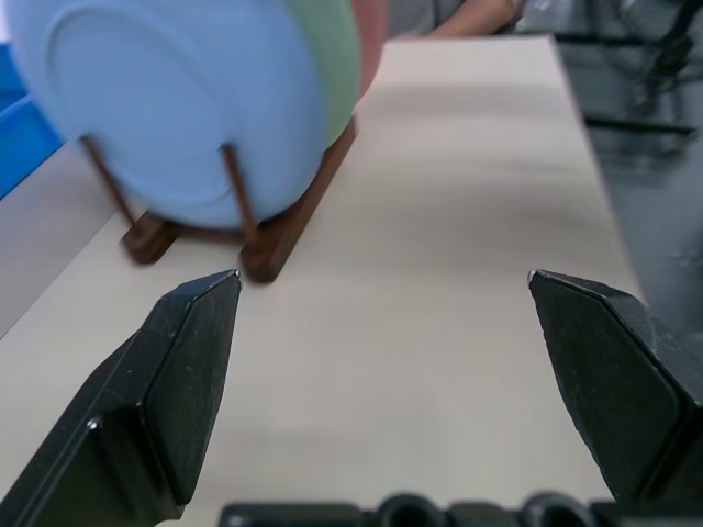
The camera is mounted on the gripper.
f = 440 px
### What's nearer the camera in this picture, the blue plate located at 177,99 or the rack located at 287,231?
The blue plate.

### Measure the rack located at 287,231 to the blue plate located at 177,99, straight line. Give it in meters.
Roughly 0.107 m.

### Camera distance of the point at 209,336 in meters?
Roughly 0.080 m.

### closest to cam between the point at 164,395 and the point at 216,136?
The point at 164,395.

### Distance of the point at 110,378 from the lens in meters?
Roughly 0.062 m.

